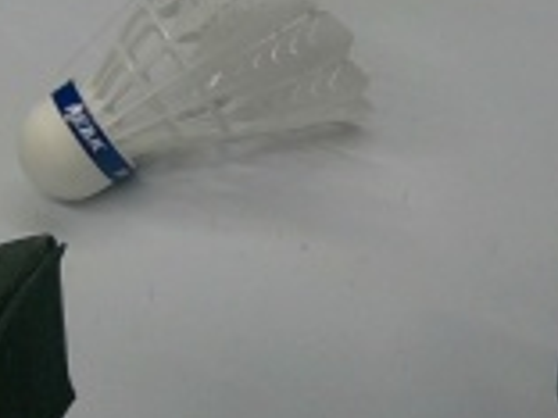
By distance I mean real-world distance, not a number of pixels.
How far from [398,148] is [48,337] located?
0.12 meters

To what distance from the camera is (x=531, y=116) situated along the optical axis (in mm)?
194

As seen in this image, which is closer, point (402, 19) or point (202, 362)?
point (202, 362)

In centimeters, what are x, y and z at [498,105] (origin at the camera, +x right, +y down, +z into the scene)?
(5.5, -2.6, 19.8)

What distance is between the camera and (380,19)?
0.23 meters

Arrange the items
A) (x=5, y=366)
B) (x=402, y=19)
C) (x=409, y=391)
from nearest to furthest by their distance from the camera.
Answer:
(x=5, y=366), (x=409, y=391), (x=402, y=19)

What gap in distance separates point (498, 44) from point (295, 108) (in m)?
0.07

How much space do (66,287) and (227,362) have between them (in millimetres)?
44

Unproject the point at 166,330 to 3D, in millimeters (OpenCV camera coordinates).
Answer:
(-24, 26, 161)

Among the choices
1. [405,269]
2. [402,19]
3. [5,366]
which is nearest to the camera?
[5,366]

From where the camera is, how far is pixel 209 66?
6.67 inches

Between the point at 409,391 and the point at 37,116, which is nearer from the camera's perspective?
the point at 409,391

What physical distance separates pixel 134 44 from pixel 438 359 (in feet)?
0.31

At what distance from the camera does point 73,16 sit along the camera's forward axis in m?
0.26

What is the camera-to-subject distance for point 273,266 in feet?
0.56

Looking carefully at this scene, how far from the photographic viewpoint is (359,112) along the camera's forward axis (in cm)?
20.1

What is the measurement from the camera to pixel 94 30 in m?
0.25

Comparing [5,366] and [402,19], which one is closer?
[5,366]

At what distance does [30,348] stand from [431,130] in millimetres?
132

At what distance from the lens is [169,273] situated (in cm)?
17.2

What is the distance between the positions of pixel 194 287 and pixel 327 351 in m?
0.03

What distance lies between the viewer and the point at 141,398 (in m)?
0.15

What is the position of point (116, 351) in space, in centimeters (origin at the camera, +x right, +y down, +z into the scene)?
(-3.4, 3.0, 15.9)
